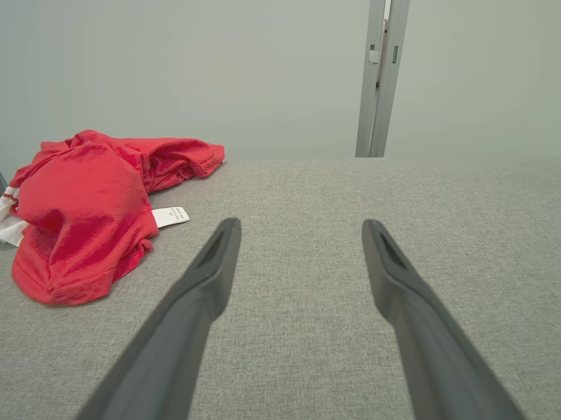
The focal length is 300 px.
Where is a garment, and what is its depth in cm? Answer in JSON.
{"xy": [92, 173], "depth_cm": 27.5}
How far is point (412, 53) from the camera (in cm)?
64.9
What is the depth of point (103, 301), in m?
0.230
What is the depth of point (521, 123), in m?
0.731
